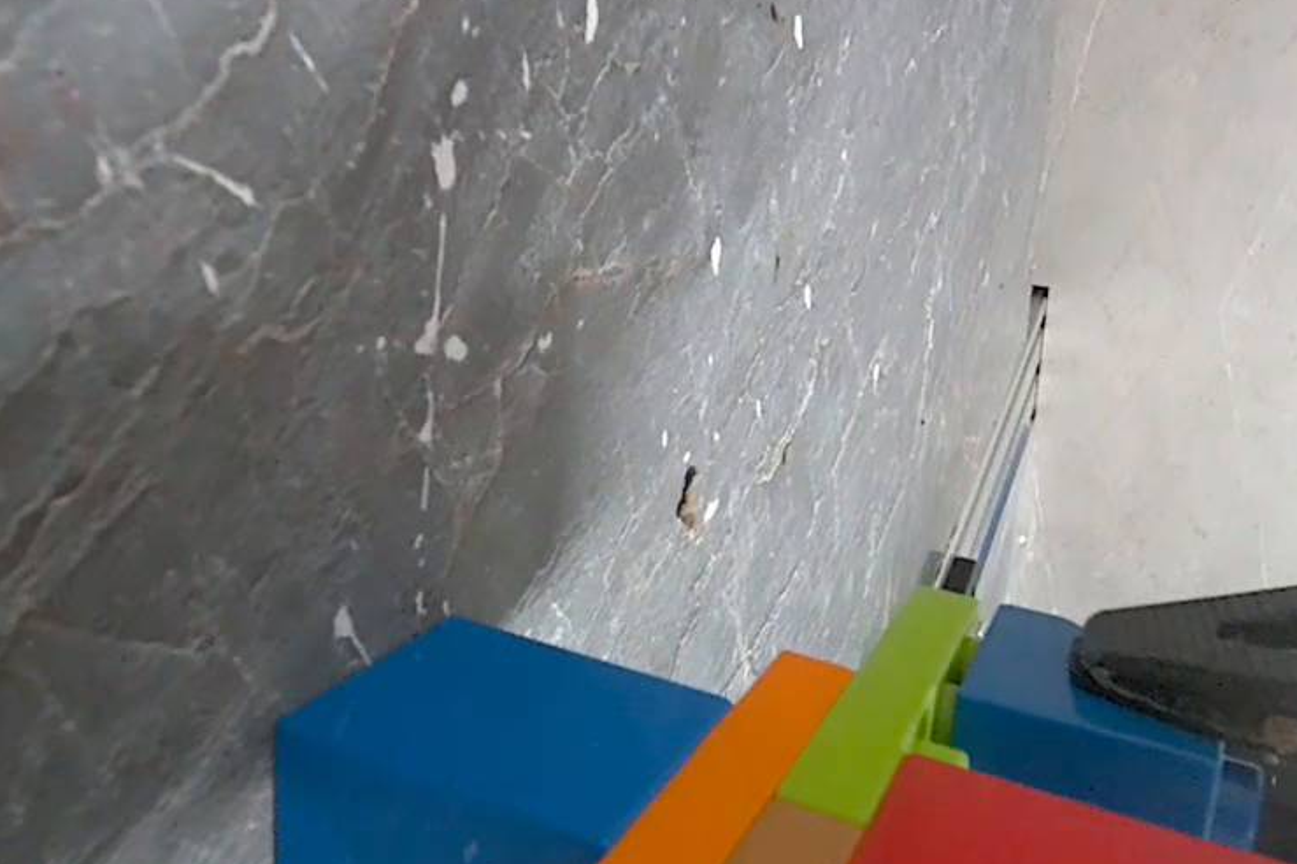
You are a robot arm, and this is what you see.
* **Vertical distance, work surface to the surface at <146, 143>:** 0.0in
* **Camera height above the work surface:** 3.0in
